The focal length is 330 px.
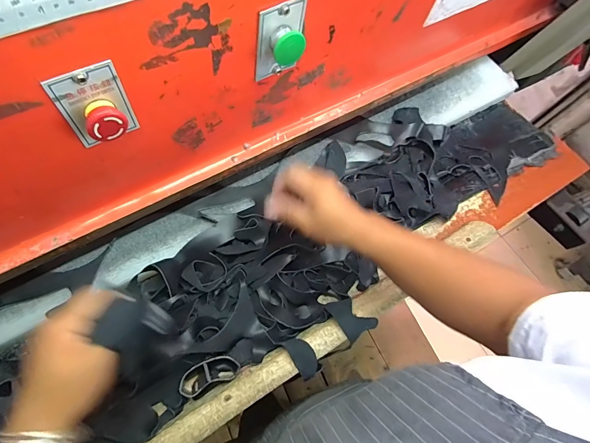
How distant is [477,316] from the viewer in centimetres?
38.9

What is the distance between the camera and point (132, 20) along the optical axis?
10.60 inches

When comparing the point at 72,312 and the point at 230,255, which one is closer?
the point at 72,312

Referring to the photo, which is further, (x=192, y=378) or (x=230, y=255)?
(x=230, y=255)

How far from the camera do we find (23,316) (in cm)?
42.5

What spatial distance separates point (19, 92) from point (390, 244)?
1.273 ft

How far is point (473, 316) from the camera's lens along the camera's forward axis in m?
0.390

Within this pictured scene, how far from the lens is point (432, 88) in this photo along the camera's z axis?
0.718m

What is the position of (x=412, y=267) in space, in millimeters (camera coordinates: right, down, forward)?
(134, 53, 399)

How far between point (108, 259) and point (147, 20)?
33.8 cm

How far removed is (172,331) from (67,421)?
0.169 m

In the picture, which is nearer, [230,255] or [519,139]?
[230,255]

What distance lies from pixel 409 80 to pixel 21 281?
2.307 ft

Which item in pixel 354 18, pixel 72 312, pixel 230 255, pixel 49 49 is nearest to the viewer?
pixel 49 49

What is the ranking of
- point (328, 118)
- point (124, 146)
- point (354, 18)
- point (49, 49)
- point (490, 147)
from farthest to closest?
point (490, 147) → point (328, 118) → point (354, 18) → point (124, 146) → point (49, 49)

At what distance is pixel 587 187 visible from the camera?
1.965 metres

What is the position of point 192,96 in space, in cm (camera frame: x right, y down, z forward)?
(-11.9, -14.4, 37.8)

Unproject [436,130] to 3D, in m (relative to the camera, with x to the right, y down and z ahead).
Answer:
(0.270, -0.175, 0.669)

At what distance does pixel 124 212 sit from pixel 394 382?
395 mm

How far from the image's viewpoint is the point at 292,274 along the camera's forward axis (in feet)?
1.688

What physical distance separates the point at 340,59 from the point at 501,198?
1.318 feet

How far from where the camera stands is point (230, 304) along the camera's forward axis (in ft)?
1.616

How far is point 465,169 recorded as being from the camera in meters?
0.662
